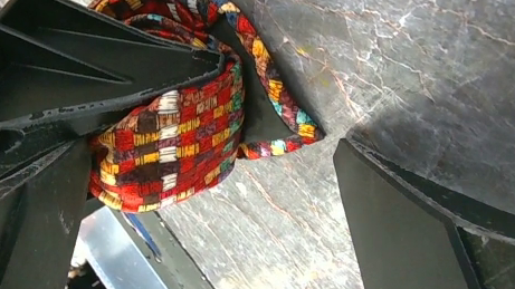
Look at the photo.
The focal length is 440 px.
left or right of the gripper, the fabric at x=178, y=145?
left
